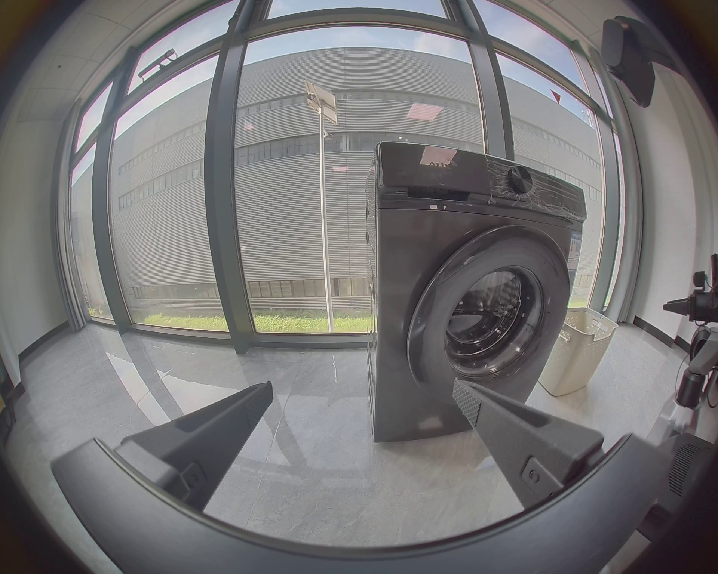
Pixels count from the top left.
[request] Which is at a greater distance from the camera, point (315, 215) or point (341, 458)?
Options: point (315, 215) | point (341, 458)
[reply] point (315, 215)
[request] Along the optical axis, what's the offset from point (323, 440) to point (331, 354)?
Options: 24.7 cm | 48.9 cm | 96.6 cm
[reply] 48.9 cm
[request] Range to point (524, 357)?
Options: 44.3 cm | 72.0 cm | 117.2 cm
[reply] 44.3 cm
[request] Point (341, 458) to point (416, 265), how far?
Options: 63.2 cm | 14.5 cm | 30.3 cm | 131.8 cm
[reply] 63.2 cm
[request] From the camera, how far is point (513, 256)?
Options: 82.1 cm | 53.8 cm | 35.3 cm | 23.1 cm
[reply] 35.3 cm
[request] What's the distance from my viewpoint to point (416, 265)?
Options: 35.2 cm | 51.2 cm
[reply] 35.2 cm
